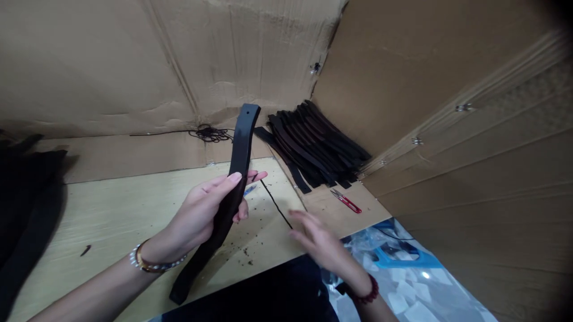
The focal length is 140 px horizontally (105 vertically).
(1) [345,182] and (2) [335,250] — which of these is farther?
(1) [345,182]

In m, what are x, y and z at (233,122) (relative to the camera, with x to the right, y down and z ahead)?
(-0.202, -0.208, 0.550)

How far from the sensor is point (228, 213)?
0.19 metres

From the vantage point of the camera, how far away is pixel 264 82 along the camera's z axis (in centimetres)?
45.9

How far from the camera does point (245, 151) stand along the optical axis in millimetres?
189

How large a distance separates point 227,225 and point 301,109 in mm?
560

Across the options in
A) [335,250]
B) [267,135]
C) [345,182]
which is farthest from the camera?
[267,135]

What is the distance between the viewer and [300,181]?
1.357ft

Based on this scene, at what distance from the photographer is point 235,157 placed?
19.2 cm

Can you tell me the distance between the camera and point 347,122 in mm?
450

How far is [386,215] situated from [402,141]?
278mm

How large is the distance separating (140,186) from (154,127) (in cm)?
28.5

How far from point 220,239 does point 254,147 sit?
0.39 m

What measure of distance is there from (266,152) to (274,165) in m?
0.08

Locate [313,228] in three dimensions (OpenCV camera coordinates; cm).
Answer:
(5.1, 15.7, 24.9)

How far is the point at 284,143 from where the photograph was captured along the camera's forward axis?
465mm

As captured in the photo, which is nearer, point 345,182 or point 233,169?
point 233,169

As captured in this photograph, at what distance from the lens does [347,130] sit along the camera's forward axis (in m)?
0.46

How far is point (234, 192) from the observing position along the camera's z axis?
18.6 centimetres

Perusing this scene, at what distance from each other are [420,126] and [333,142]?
0.616 ft

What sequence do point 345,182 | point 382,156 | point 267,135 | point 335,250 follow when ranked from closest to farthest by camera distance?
point 335,250 < point 382,156 < point 345,182 < point 267,135

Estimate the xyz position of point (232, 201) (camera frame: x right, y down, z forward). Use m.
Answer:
(-0.071, 0.070, 0.187)
